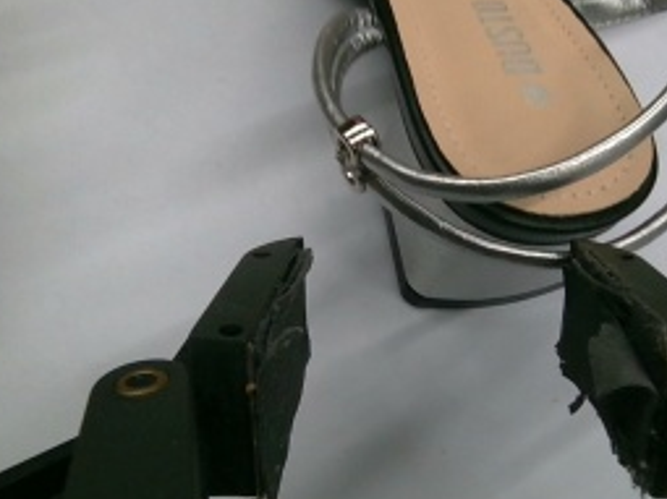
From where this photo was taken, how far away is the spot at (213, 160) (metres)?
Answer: About 0.172 metres.
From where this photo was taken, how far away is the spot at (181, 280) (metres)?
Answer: About 0.153 metres.
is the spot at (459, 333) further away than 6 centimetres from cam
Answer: Yes.
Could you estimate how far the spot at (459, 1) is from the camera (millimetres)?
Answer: About 138 millimetres.
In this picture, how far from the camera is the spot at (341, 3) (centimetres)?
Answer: About 20.7 centimetres.
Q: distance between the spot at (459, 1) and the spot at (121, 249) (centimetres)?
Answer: About 10.9 centimetres.
